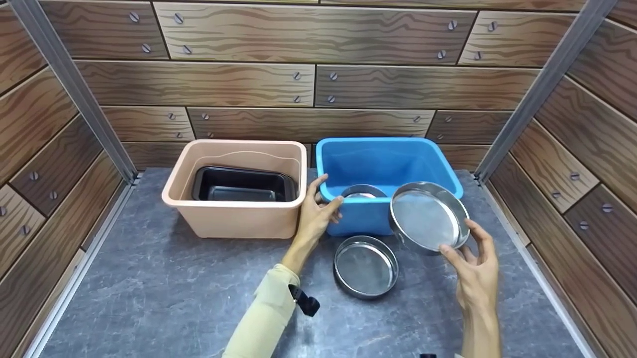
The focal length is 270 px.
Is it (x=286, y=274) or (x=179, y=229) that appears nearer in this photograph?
(x=286, y=274)

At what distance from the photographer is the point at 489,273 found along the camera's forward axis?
1.459 feet

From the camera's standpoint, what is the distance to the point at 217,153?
75.0 cm

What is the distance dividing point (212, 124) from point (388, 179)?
56.1cm

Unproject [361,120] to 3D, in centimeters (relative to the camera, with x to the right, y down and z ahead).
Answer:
(15.5, -15.4, 79.3)

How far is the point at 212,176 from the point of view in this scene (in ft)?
2.487

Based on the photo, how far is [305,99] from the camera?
29.07 inches

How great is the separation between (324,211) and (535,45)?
0.657 m

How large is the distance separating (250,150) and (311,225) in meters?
0.324

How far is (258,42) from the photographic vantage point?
0.633 m

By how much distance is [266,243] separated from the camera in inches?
28.19

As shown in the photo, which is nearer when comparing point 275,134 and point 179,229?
point 179,229

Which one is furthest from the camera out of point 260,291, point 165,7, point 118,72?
point 118,72

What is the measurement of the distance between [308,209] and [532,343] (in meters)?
0.554

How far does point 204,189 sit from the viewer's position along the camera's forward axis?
28.54 inches

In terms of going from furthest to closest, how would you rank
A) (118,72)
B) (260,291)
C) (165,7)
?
(118,72) → (165,7) → (260,291)

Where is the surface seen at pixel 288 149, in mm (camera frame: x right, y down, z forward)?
(-57, -66, 768)

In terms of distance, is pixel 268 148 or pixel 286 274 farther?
pixel 268 148

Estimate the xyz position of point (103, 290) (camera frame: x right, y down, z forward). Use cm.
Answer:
(-47.0, 27.1, 62.0)

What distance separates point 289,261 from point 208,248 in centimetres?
29.6

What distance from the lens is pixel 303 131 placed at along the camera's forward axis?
0.817 m

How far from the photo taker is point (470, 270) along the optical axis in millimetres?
444

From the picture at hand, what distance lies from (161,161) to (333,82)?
609mm
